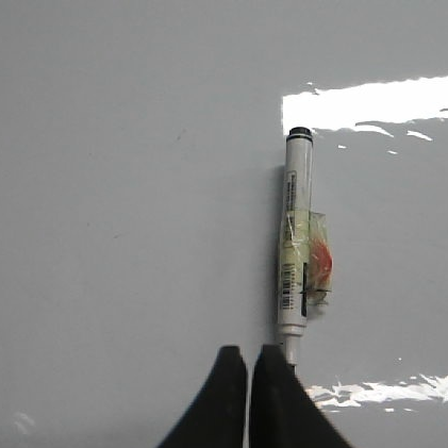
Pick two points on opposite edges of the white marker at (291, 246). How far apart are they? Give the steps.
Physical size ~ 1.6 cm
Edges: (279, 246), (309, 247)
Size in the image = sqrt((309 - 279)**2 + (247 - 246)**2) = 30 px
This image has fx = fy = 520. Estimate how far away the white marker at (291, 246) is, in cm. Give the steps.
Distance from the camera = focal length * physical size / size in the image = 520 * 1.6 / 30 = 27.7 cm
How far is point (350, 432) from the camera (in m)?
0.271
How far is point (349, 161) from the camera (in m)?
0.316
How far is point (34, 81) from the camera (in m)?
0.329
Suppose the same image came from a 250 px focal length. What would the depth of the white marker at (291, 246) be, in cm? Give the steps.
Distance from the camera = focal length * physical size / size in the image = 250 * 1.6 / 30 = 13.3 cm
